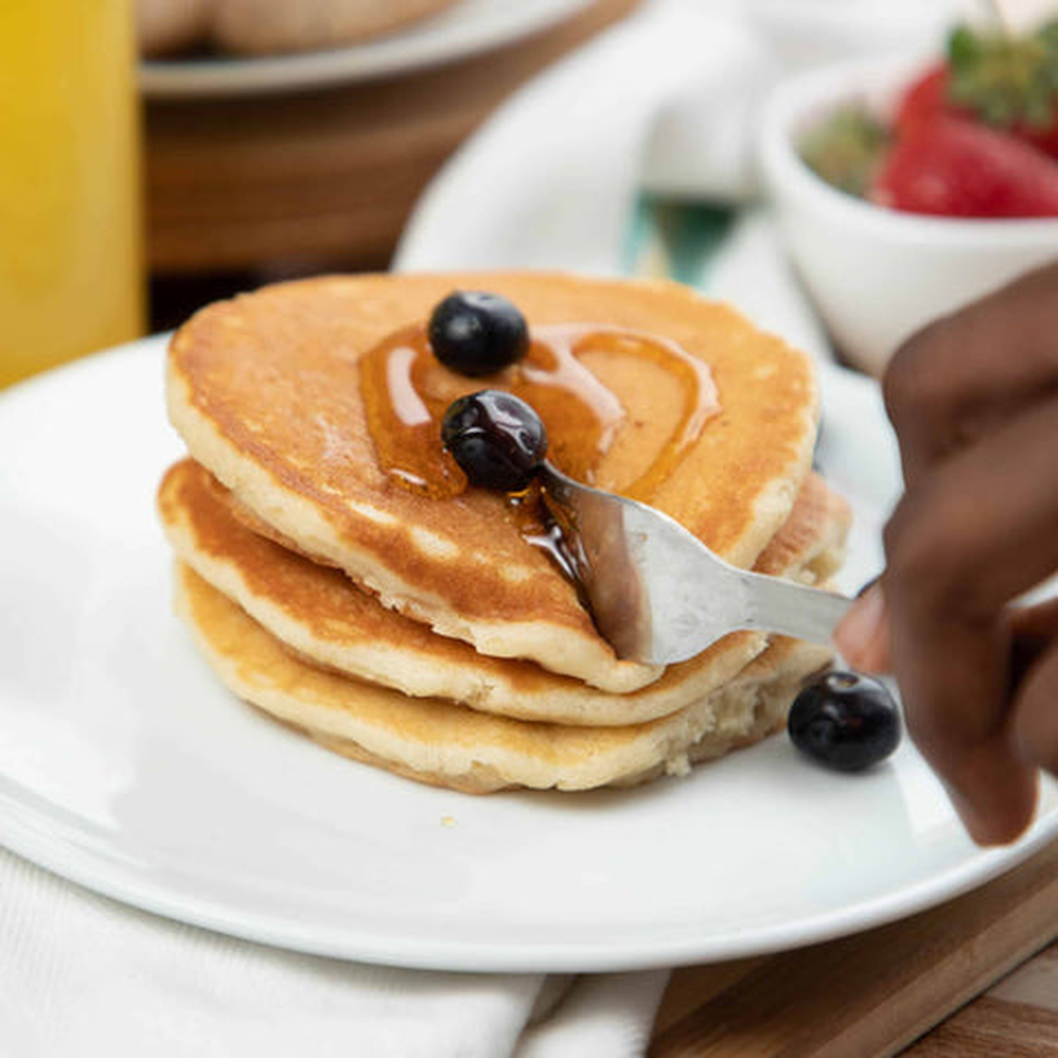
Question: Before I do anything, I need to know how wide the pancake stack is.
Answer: 10.7 cm

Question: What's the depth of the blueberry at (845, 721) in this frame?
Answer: 39.7 cm

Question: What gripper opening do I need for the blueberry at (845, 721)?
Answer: 1.7 cm

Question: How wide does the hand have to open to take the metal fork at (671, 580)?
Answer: 2.1 cm

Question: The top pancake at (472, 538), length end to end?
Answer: 10.2 cm

